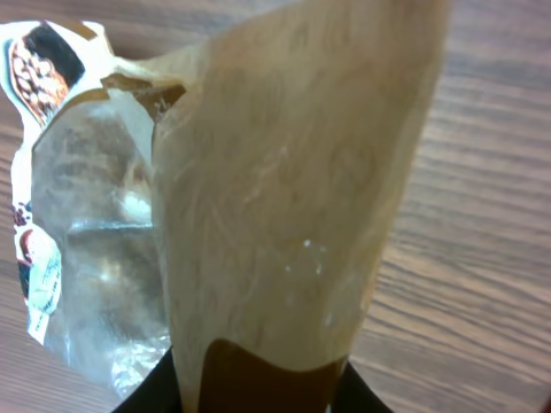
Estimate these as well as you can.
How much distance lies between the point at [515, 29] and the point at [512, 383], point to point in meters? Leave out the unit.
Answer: 0.190
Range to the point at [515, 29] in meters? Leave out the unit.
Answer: 0.175
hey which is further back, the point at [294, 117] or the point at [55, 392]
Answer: point at [55, 392]
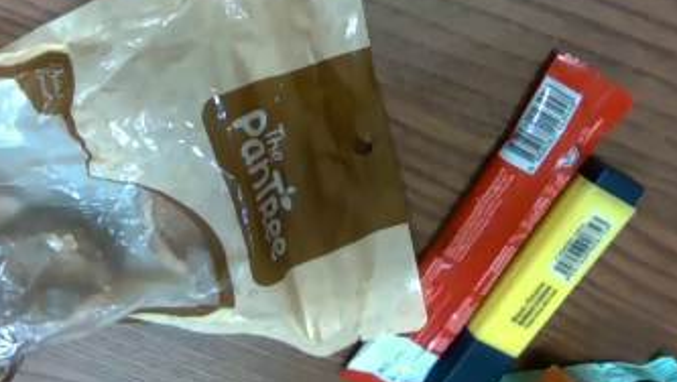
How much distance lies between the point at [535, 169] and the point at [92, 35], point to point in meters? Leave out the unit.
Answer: 0.162
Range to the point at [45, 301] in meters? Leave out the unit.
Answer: 0.230
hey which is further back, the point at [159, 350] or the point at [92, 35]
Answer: point at [159, 350]
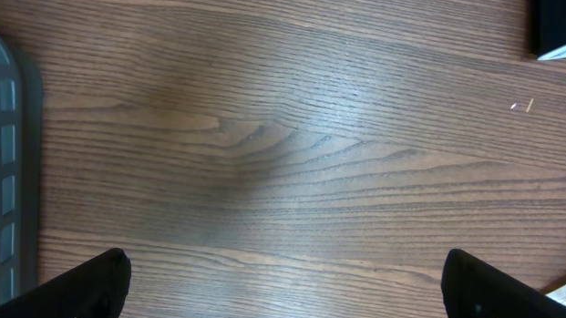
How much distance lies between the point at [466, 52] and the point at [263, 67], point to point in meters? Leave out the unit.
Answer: 0.186
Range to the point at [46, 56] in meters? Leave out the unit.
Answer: 0.242
